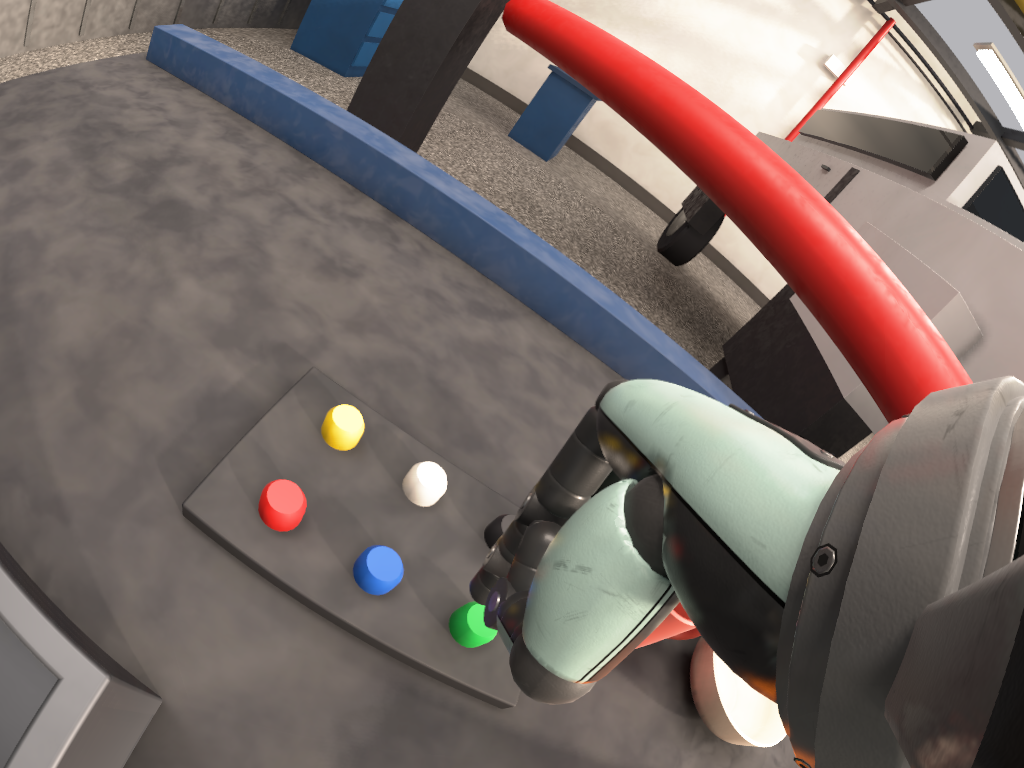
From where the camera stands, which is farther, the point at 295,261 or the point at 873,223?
the point at 873,223

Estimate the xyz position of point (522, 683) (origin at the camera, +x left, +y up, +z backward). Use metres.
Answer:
(-0.002, -0.069, -0.095)

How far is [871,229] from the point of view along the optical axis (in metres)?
1.157

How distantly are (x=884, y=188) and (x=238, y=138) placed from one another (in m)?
2.134

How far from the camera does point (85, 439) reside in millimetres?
198

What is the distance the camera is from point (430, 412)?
37.2 centimetres

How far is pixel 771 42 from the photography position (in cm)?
427.4

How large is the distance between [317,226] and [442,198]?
0.147m

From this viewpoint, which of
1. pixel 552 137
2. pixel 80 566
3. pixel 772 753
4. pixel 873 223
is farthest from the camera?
pixel 552 137

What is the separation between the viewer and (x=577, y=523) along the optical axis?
92mm

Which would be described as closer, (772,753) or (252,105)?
(772,753)

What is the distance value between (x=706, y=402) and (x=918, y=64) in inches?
303.07

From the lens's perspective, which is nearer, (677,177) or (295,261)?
(295,261)

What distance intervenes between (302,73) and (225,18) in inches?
48.71

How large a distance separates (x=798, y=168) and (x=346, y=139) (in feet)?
9.234

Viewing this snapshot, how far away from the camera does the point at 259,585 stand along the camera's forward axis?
0.714 ft

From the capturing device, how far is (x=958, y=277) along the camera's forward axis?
89.0 cm

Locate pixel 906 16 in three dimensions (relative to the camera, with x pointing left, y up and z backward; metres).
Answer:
(-4.517, 4.208, -2.889)

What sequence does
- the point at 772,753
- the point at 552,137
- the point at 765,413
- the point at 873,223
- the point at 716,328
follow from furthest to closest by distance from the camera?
the point at 552,137 → the point at 716,328 → the point at 873,223 → the point at 765,413 → the point at 772,753

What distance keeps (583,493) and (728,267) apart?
6.938 m

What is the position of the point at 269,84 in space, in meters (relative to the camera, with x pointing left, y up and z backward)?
(0.311, 0.384, -0.470)

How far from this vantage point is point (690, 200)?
3.542 m

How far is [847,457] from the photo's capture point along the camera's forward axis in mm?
4387
